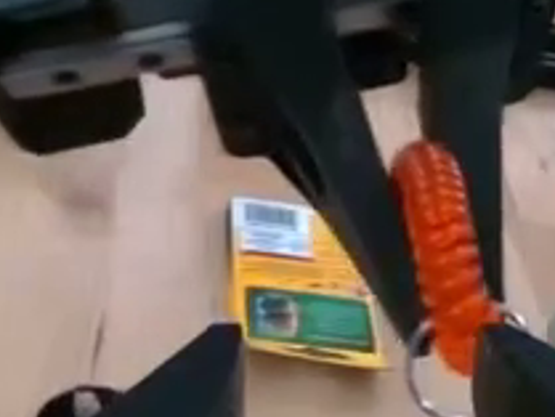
[request] What distance is the spot at (155,86) from the camera at? Roughly is fine.
[reply] Roughly 54 cm.
[request] Which of the spot at (301,256) or the spot at (322,67) is the shorter distance from the camera?
[reply] The spot at (322,67).
[request] How much greater is the camera distance to the spot at (118,253) than to the spot at (357,189)? Roughly is fine.
[reply] Roughly 26 cm.
[request] Give the 3D distance separating the spot at (187,314) and the spot at (357,189). Roughly is fine.
[reply] Roughly 25 cm.
[request] In this image, is the spot at (187,314) over 18 cm away from the camera?
[reply] Yes.
[request] How far does the camera sit from the spot at (134,314)? Roughly is fine.
[reply] Roughly 40 cm.
[request] Measure the spot at (134,314) to the spot at (301,256), straight line. Roughly is fine.
[reply] Roughly 9 cm.
